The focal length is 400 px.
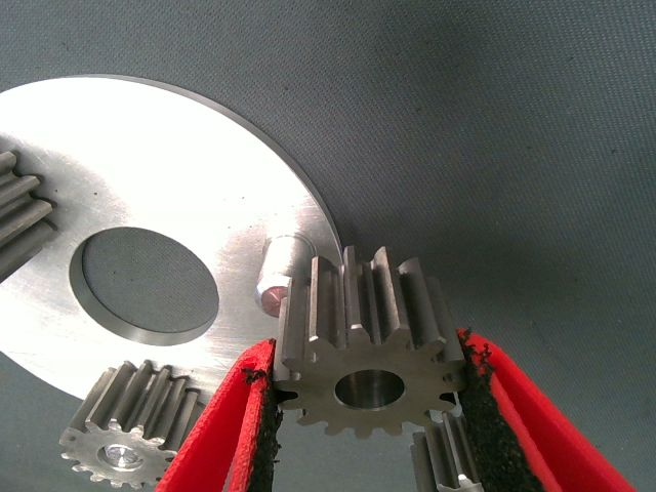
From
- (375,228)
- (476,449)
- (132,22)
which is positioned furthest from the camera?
(375,228)

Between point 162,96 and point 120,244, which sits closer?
point 162,96

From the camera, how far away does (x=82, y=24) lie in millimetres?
102

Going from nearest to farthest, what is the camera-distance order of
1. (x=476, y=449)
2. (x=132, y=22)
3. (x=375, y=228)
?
(x=476, y=449) < (x=132, y=22) < (x=375, y=228)

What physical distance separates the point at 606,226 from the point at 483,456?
3.84 inches

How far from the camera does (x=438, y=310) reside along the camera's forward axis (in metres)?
0.084

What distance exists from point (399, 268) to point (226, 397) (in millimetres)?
46

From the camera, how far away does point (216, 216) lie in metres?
0.121

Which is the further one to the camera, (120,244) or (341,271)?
(120,244)

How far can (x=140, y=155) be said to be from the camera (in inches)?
4.41

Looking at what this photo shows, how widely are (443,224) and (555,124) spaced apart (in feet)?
0.145

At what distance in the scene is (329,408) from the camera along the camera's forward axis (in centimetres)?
8.7

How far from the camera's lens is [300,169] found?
120mm

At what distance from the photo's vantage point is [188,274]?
5.54 inches

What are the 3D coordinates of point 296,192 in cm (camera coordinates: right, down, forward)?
(-1.1, -1.4, 11.8)

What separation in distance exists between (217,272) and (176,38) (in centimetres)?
7.0

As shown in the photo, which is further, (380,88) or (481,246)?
(481,246)

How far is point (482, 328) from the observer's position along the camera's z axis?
0.154m

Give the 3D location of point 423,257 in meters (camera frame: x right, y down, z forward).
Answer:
(0.031, 0.006, 0.138)

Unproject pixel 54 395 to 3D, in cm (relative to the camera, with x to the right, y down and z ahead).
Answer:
(-12.5, 6.9, 17.4)

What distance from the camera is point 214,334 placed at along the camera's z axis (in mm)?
146

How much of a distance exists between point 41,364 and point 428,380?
0.156 meters

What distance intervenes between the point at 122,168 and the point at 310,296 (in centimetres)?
7.0
